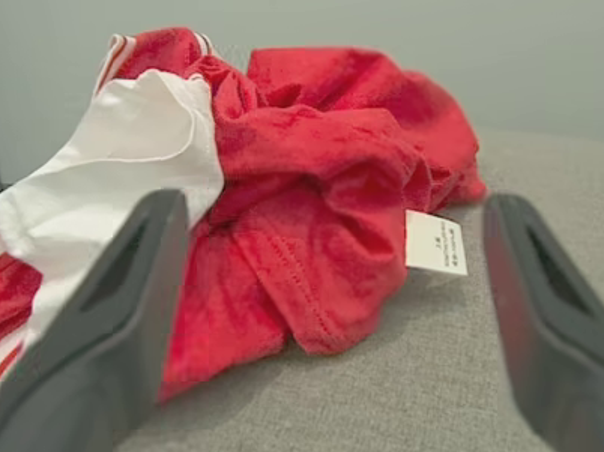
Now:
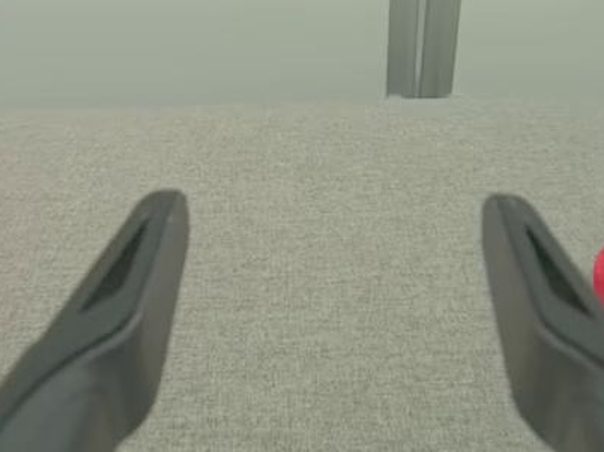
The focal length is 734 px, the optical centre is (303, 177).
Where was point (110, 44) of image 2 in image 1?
[442, 64]
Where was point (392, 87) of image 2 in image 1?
out of view
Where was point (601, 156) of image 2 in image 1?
out of view
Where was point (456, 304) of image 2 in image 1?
out of view
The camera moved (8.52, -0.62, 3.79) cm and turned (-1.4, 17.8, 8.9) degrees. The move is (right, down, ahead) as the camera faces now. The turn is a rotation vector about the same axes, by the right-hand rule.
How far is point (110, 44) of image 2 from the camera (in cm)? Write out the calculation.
In image 1: (442, 64)
Lens distortion: small
Without the rotation = (442, 64) rotated by (1.4, -17.8, -8.9) degrees = (192, 44)
Disparity in x = 192 - 110 = 82 px
Pixels from centre = 192 - 303 = -111 px
Depth = (focal length · move right - pixels from centre · move ahead) / disparity = (734 · 8.52 - (-111) · 3.79) / 82 = (6253.68 - (-420.69)) / 82 = 6674.37 / 82 = 81.4 cm
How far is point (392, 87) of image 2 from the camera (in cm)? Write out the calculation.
In image 1: out of view, so can't triangulate
Estimated depth ≈ 85.2 cm
